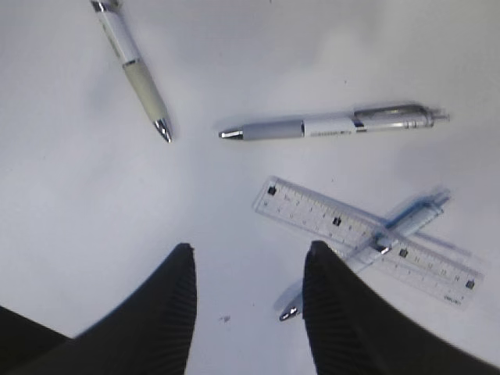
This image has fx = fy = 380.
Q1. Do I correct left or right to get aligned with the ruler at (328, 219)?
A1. right

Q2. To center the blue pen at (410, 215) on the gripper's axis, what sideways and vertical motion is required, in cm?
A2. right by 11.5, down by 6.4

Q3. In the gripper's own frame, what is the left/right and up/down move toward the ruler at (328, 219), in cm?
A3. right by 5.8, down by 6.7

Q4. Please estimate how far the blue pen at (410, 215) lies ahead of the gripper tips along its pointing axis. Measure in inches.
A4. 5.0

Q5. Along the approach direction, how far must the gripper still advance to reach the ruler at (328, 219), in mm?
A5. 128

